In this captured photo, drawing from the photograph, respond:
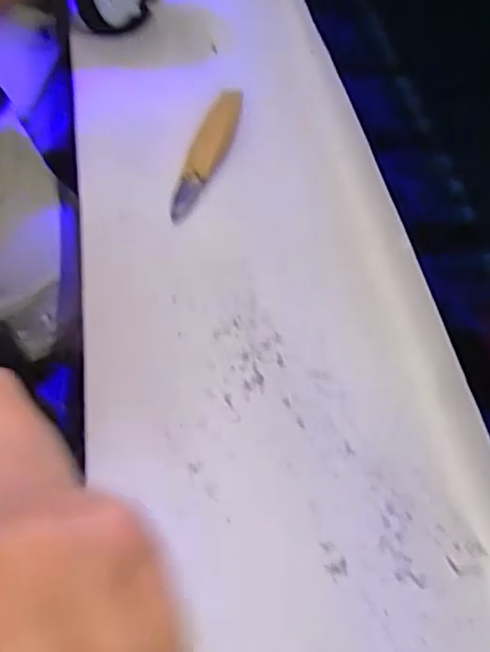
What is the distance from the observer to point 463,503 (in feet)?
1.45

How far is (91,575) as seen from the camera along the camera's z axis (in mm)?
178

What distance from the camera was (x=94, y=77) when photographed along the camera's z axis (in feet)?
2.25

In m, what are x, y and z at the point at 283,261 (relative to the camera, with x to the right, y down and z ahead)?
(0.032, -0.053, 0.569)

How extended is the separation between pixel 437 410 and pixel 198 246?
0.759 ft

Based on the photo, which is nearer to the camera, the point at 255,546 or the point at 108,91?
the point at 255,546

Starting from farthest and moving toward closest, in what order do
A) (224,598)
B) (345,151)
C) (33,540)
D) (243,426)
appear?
(345,151), (243,426), (224,598), (33,540)

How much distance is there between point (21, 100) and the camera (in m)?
1.00

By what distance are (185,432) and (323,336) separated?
13.0 centimetres

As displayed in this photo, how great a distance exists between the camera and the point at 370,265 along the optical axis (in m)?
0.57

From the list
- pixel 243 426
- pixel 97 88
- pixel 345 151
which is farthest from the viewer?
pixel 97 88

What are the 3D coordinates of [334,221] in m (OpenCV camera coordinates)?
(0.075, -0.088, 0.589)

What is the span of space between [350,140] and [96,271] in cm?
25.7

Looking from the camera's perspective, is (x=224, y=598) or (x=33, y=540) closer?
(x=33, y=540)

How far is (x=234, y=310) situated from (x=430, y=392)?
156 millimetres

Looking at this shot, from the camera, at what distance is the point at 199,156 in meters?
0.60

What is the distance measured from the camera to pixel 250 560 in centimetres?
41.7

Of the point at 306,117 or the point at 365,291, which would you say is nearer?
the point at 365,291

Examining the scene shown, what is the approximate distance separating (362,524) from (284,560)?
55 mm

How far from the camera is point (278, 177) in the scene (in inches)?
24.62

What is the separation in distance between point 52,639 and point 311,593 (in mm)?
272

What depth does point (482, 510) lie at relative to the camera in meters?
0.44

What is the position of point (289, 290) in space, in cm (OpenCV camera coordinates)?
(3.5, -2.8, 55.2)
